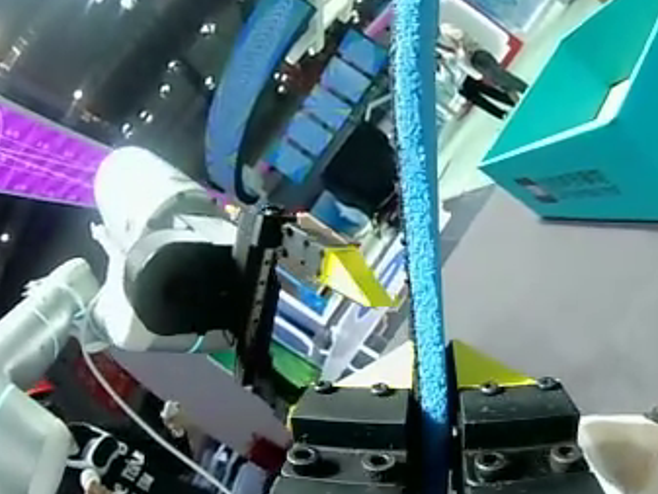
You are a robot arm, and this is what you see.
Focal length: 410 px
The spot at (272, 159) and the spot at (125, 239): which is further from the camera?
the spot at (272, 159)
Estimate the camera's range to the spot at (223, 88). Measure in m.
7.69 metres
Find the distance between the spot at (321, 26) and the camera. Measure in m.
7.75 metres
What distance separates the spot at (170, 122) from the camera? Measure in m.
8.03 metres
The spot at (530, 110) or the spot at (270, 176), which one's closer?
the spot at (530, 110)
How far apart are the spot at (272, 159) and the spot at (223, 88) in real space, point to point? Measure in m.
1.75 metres
